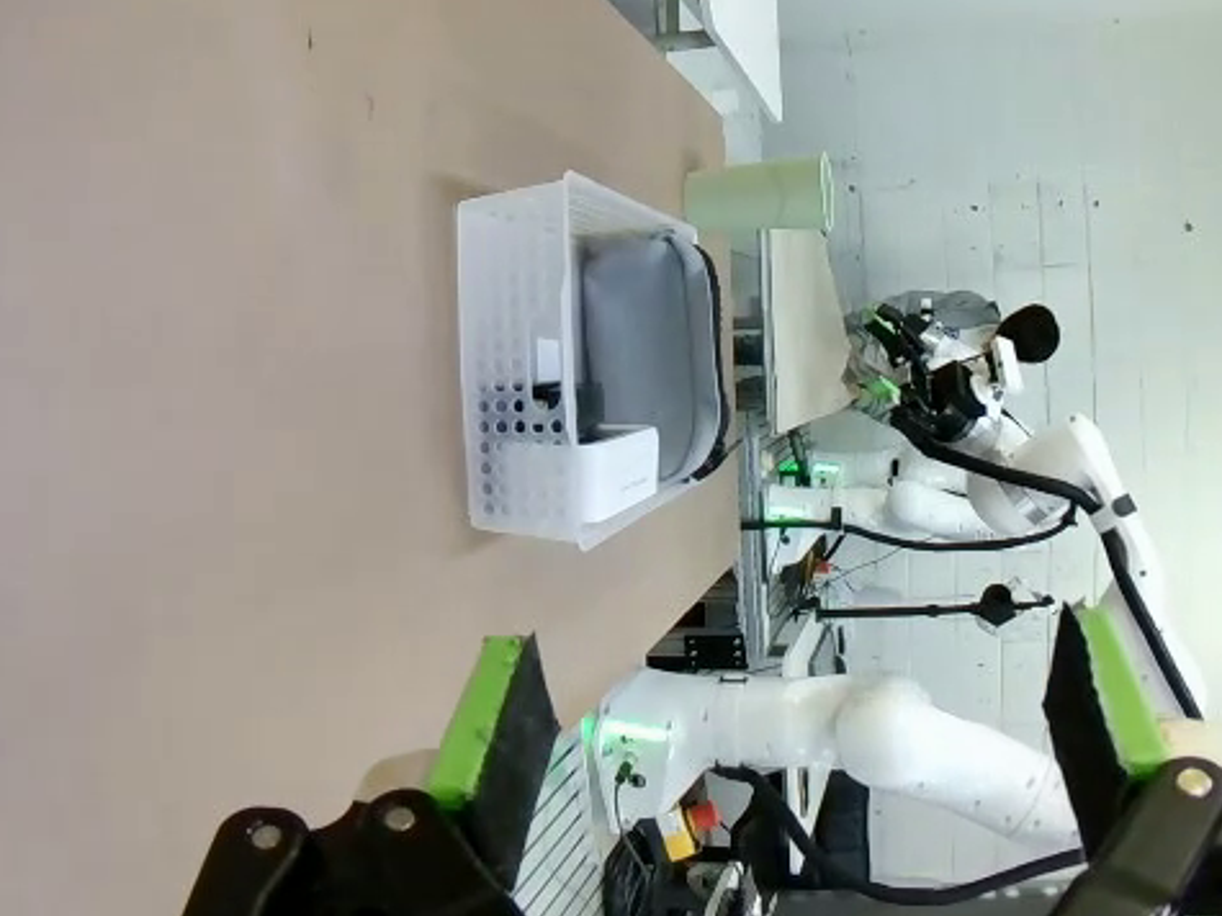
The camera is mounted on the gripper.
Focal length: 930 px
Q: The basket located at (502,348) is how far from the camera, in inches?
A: It's roughly 20.5 inches from the lens.
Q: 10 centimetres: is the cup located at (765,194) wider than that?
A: No.
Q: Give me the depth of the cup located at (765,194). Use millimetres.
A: Roughly 989 millimetres.
